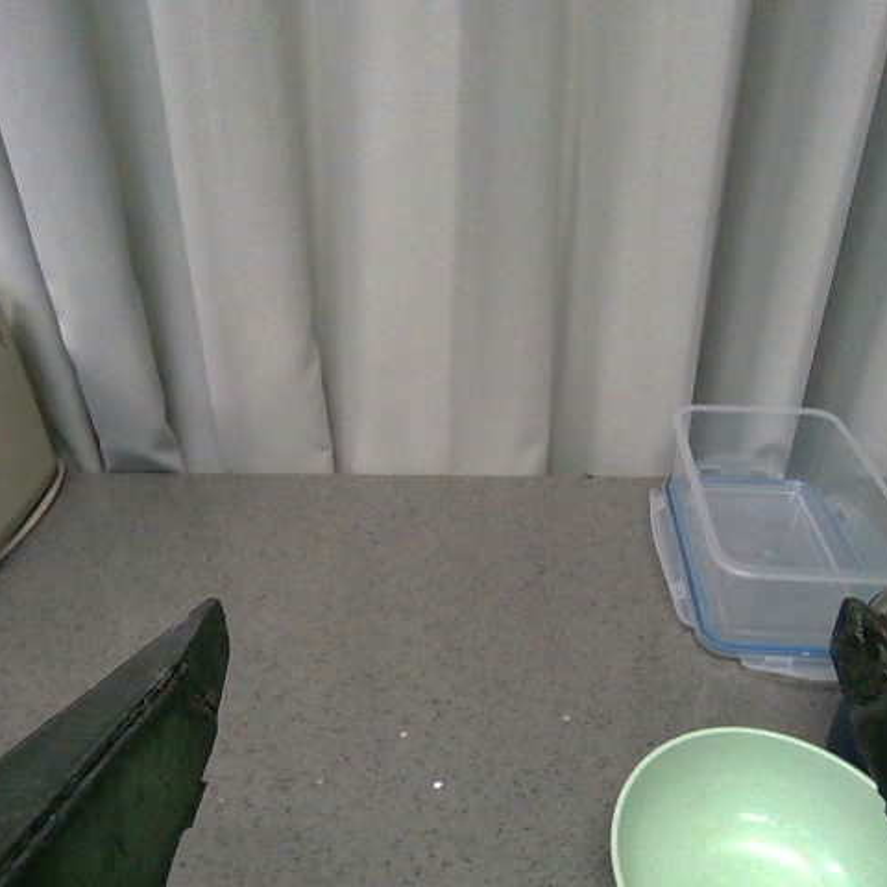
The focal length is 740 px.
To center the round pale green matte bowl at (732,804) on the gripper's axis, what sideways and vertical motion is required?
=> Right by 5.0 in and down by 10.1 in.
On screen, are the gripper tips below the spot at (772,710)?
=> No.
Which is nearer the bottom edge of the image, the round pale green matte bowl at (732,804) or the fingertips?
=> The round pale green matte bowl at (732,804).
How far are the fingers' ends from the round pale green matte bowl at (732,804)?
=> 12.6 in.
